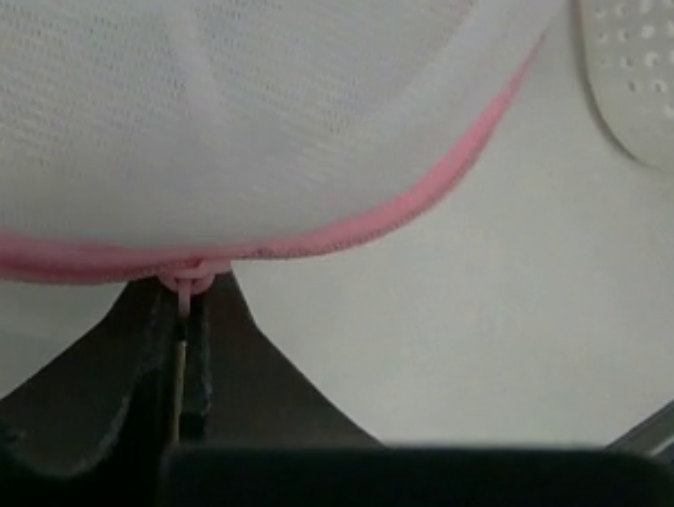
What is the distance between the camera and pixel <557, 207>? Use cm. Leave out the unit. 39.7
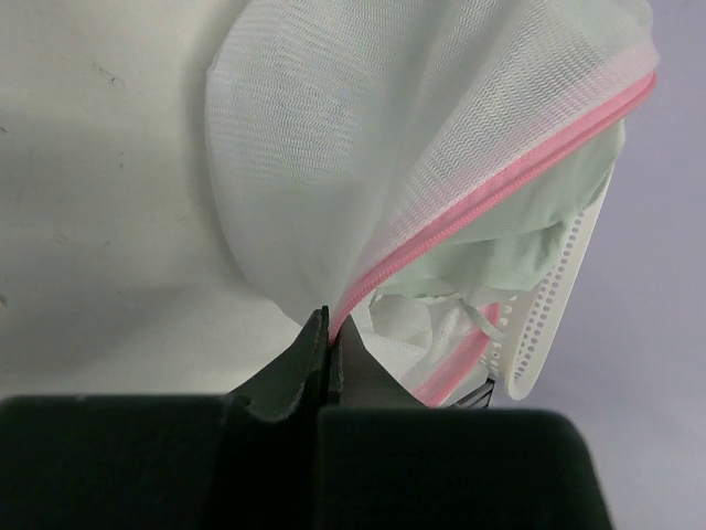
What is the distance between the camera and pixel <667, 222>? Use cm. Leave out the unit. 62.9
